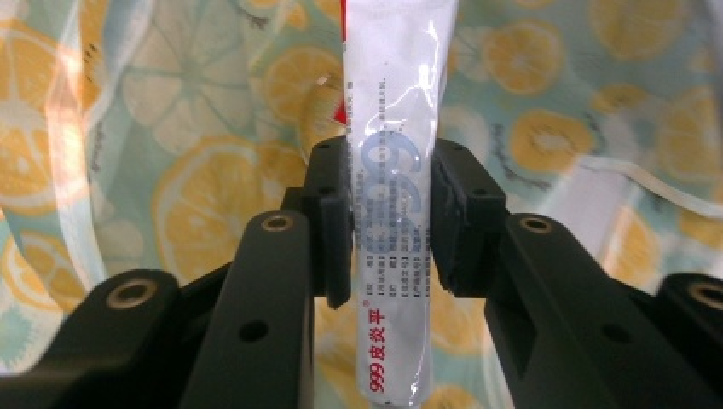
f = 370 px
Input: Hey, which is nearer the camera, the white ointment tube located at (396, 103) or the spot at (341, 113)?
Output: The white ointment tube located at (396, 103).
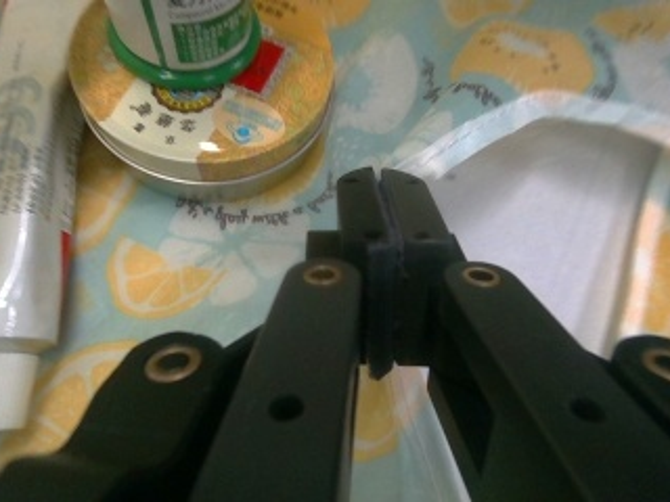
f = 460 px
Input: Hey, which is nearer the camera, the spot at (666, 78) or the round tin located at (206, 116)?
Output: The round tin located at (206, 116).
